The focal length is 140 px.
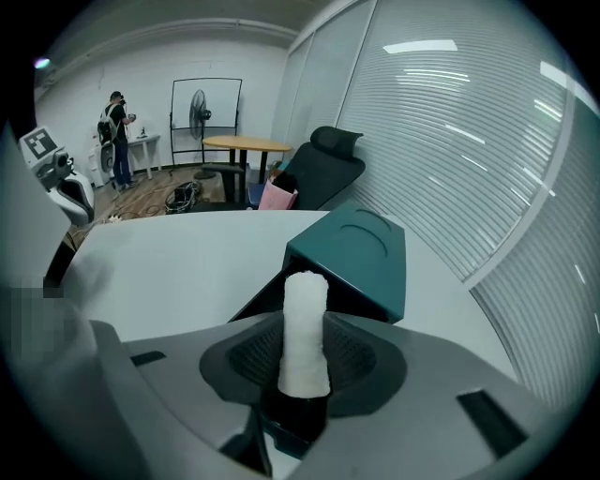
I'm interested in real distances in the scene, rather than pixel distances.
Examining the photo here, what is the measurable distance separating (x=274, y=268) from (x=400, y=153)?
721 mm

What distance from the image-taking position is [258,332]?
7.4 cm

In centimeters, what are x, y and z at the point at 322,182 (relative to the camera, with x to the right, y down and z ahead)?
(10.2, -31.3, 70.9)

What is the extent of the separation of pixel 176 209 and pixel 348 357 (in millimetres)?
1931

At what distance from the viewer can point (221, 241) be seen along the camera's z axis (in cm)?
23.5

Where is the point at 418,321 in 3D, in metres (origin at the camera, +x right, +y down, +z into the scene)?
(0.213, 0.146, 0.197)

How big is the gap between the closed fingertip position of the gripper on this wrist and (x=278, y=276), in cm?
5.3

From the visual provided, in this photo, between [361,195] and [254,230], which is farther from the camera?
[361,195]

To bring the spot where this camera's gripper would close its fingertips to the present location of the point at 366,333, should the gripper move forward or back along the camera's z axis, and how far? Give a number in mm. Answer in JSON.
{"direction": "back", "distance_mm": 41}

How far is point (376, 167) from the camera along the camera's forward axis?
0.641 m

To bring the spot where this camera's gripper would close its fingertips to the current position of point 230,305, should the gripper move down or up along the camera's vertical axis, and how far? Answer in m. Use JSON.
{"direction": "down", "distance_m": 0.028}

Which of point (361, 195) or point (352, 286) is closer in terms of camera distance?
point (352, 286)

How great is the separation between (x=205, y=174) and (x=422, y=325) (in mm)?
3005

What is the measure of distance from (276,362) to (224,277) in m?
0.141

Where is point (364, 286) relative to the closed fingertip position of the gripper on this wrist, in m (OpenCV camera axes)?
(0.075, -0.004, 0.038)

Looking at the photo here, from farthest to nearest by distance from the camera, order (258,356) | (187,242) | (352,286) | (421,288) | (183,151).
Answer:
(183,151) > (421,288) > (187,242) > (352,286) > (258,356)

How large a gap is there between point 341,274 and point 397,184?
638mm

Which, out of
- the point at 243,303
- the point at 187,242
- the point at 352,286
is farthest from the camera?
the point at 187,242

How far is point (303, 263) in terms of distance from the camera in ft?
0.546

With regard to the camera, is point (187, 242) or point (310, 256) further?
point (187, 242)

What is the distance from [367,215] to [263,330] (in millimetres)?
294

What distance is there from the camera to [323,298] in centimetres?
11.0

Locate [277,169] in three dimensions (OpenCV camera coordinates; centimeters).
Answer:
(-20.6, -60.4, 109.3)

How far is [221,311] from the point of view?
0.152 meters

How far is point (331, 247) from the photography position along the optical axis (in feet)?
0.594

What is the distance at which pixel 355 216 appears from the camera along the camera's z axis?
27.2cm

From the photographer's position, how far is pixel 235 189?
1813 millimetres
